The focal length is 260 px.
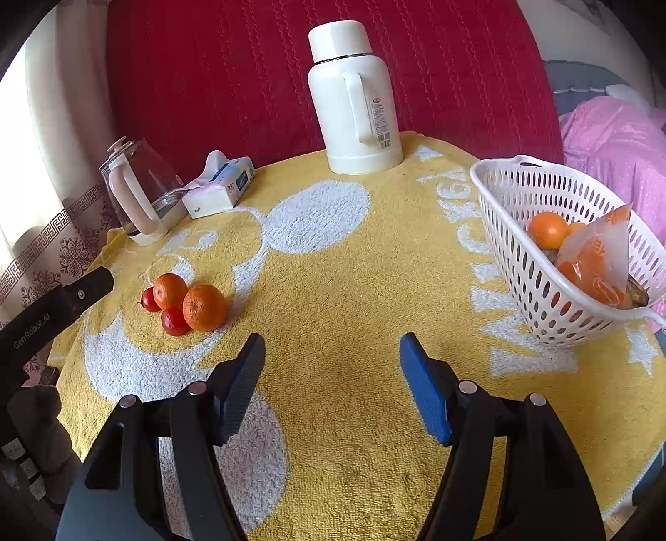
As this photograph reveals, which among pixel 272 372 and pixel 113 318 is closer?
pixel 272 372

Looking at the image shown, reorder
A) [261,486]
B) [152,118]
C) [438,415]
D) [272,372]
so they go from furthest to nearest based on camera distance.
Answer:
[152,118] → [272,372] → [261,486] → [438,415]

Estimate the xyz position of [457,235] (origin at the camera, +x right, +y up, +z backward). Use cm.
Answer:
(11.8, 3.5, -21.6)

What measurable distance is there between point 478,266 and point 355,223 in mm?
133

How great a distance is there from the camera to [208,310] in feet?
0.615

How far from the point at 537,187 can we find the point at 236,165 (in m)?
0.441

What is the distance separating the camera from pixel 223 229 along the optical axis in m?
0.321

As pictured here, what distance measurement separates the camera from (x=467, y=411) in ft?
0.208

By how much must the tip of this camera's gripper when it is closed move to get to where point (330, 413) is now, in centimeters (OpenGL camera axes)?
(-0.1, -4.6, -0.4)

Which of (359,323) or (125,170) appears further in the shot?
(125,170)

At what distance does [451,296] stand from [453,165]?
252 mm

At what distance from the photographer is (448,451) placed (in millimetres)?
99

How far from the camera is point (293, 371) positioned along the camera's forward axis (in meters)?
0.160

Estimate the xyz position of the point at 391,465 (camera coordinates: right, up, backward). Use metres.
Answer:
(0.032, -0.100, -0.102)

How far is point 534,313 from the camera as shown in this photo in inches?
4.22

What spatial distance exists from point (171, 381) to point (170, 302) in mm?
82

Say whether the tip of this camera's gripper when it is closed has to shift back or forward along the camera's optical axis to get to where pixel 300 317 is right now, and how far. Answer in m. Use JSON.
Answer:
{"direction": "forward", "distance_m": 0.064}

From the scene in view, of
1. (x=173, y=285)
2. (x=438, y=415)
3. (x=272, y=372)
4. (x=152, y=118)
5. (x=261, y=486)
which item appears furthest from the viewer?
(x=152, y=118)

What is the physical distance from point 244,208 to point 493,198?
1.108 ft

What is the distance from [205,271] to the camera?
0.889ft

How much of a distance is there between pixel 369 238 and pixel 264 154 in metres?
0.656

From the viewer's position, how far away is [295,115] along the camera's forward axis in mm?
677

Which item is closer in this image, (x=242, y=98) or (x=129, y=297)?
(x=129, y=297)

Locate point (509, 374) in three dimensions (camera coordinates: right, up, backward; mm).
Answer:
(108, -61, -117)

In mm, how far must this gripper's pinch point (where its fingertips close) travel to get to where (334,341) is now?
43

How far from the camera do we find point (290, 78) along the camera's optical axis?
617mm

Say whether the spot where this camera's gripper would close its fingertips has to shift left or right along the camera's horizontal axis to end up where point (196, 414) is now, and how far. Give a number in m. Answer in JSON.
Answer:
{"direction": "left", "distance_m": 0.043}
